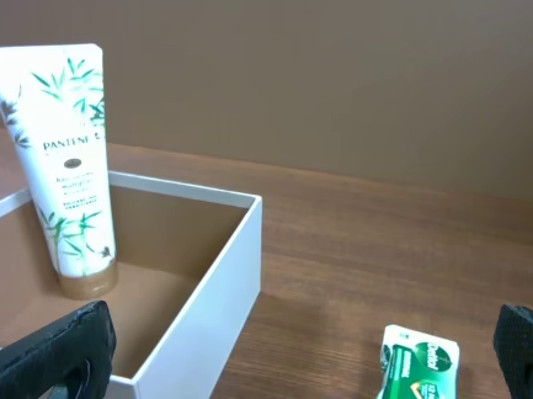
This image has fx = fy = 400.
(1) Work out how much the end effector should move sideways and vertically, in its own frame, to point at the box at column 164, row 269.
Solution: You'd move 14.8 cm left and 17.2 cm down.
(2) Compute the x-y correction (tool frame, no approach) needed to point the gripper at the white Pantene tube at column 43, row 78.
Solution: I'd say 19.3 cm left and 1.8 cm up.
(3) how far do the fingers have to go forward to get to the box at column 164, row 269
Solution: 24.2 cm forward.
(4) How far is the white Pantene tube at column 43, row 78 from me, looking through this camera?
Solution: Looks like 27.9 cm.
